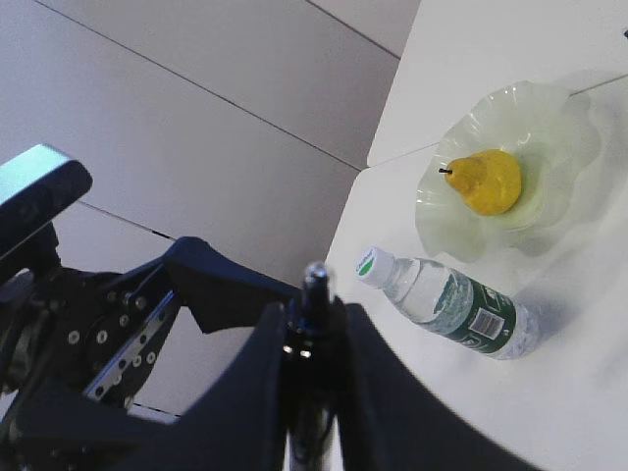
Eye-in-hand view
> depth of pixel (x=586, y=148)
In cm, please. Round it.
about 48 cm
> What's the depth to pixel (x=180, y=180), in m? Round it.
about 1.29 m
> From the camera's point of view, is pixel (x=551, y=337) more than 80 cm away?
no
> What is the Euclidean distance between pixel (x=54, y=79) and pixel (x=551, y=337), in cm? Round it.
about 122 cm
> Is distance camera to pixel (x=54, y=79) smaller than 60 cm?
no
